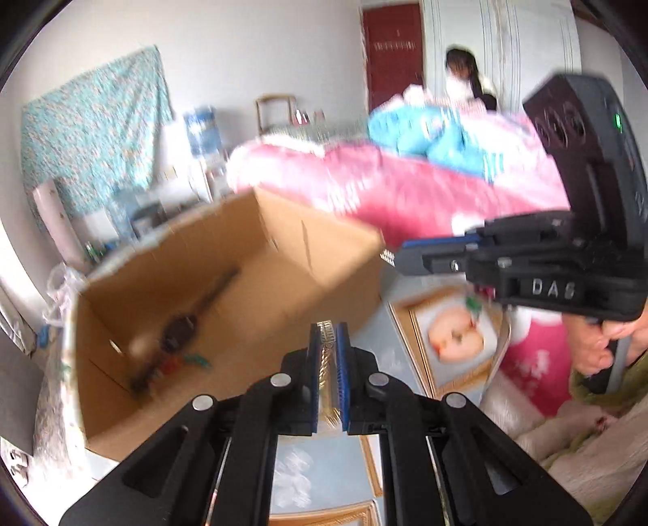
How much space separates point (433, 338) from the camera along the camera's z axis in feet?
0.827

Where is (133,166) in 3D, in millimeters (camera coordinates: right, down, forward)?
(-1447, -807, 1340)

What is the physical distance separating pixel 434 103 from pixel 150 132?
6.134 feet

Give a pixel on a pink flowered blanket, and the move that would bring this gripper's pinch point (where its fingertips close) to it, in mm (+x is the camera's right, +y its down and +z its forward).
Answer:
[425,194], offset (197, -186, 308)

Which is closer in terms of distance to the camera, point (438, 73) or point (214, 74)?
point (214, 74)

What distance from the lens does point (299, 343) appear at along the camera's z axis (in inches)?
7.27

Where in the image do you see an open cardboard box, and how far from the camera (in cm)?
(284, 259), 37.7 cm

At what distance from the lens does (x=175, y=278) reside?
0.301m

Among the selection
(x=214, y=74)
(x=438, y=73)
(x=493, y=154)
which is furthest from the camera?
(x=438, y=73)

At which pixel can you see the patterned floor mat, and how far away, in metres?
(454, 336), 0.247 metres

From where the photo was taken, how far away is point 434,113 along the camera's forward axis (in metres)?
0.615

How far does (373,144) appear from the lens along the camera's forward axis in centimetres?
83.6

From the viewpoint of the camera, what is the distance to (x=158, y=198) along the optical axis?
5.329ft

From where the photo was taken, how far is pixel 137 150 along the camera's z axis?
1.300 m

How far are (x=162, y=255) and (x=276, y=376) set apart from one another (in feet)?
0.924

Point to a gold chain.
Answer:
(325,364)

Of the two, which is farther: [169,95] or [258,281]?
[169,95]

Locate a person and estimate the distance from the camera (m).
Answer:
(466, 81), 1.075 m

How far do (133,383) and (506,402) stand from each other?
0.447 m

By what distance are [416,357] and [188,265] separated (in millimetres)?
311

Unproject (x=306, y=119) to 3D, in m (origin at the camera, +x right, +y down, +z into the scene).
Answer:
(-0.088, -0.757, 1.059)

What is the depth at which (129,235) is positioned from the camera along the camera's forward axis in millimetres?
1406
